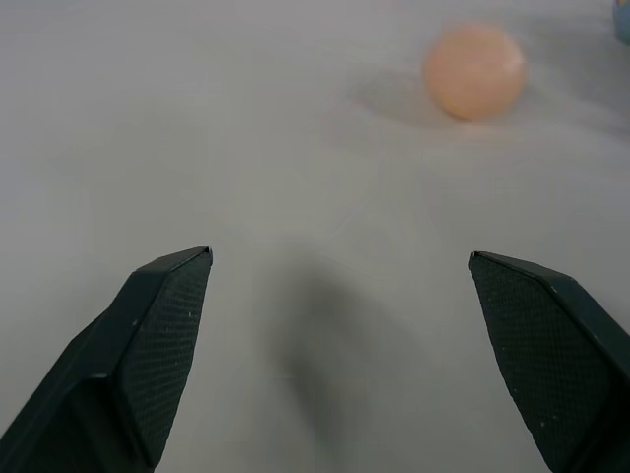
Q: closest to cam between the spot at 161,451 and the egg at 472,70?
A: the spot at 161,451
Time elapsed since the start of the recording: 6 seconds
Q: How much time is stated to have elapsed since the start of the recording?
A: 6 seconds
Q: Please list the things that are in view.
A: In view are two dark gripper fingers, a rounded pale orange object, part of a blue object and a grey surface.
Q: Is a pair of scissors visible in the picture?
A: No, there is no pair of scissors visible.
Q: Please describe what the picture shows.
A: The picture shows two dark gripper fingers over a plain grey surface, with a rounded, pale orange object near the top right and part of a blue object at the upper right corner.
